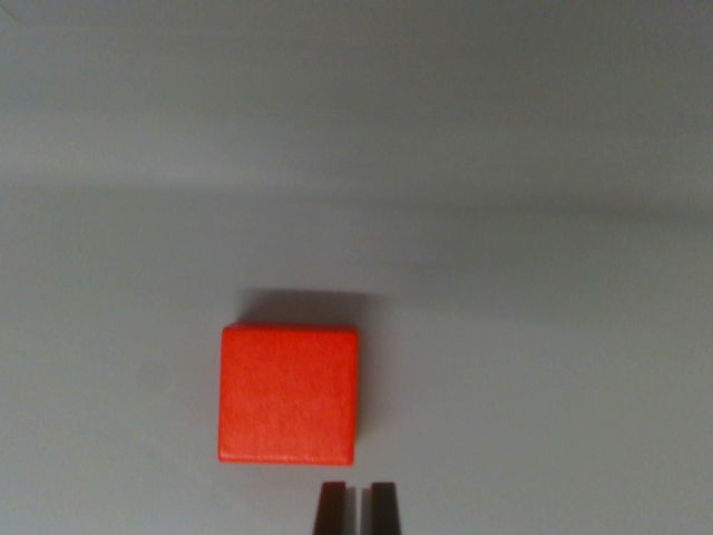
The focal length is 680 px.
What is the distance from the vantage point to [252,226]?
0.804 ft

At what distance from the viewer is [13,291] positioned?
248mm

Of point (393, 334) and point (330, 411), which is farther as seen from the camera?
point (393, 334)

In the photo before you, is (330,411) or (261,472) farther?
(261,472)

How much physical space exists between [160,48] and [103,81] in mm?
24

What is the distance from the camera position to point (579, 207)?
0.242 metres

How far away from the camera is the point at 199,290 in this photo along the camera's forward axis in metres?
0.246

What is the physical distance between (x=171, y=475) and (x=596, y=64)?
21.0cm

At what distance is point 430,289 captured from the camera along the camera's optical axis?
245 mm

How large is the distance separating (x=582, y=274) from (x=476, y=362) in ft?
0.160

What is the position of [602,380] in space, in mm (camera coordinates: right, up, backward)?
(86, -38, -244)

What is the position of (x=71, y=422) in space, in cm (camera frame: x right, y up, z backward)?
(-10.5, -5.4, -24.9)

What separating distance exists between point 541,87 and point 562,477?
0.138 metres

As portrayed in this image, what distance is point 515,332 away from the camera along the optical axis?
244 millimetres

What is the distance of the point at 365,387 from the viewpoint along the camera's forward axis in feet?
0.808

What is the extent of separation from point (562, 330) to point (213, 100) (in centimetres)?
14.9

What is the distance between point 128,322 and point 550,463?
160 millimetres

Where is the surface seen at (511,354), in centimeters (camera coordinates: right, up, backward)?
(5.4, -2.9, -24.5)

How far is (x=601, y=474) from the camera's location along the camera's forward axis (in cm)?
24.4

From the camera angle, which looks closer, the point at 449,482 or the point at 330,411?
the point at 330,411

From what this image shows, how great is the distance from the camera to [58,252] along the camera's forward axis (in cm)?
24.7
